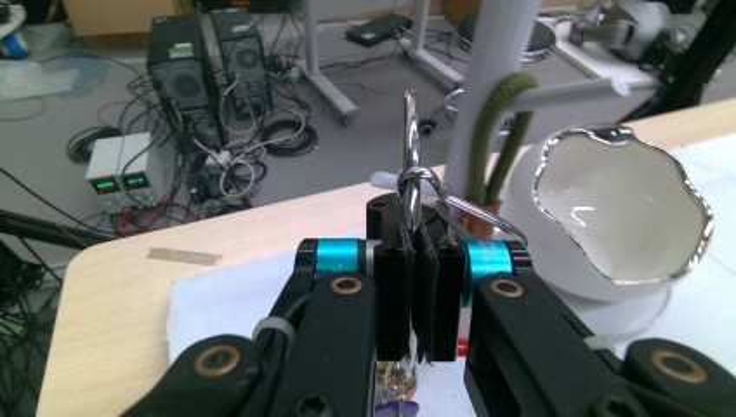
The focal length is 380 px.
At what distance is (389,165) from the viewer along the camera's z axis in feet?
4.663

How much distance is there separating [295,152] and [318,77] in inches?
18.28

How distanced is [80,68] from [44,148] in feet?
2.074

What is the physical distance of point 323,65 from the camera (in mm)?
1932

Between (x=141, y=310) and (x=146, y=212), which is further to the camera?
(x=146, y=212)

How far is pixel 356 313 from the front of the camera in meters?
0.064

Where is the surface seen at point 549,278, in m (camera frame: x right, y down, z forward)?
(0.132, 0.051, 0.274)

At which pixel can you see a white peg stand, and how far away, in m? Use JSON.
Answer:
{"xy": [499, 79], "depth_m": 0.145}

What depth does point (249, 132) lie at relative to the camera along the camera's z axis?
148.0cm

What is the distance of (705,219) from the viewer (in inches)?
10.24

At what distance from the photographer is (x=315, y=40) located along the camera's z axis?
5.324ft

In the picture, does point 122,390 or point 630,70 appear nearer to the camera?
point 122,390

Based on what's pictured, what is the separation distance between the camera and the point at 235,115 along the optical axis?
1.555 metres

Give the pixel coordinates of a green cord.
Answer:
(492, 131)

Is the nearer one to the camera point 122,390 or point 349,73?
point 122,390

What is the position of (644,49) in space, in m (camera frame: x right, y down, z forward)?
(1.454, -0.836, 1.964)

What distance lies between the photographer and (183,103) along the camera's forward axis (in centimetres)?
128.4

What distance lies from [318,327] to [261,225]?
1.085 ft

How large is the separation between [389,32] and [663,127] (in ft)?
6.088
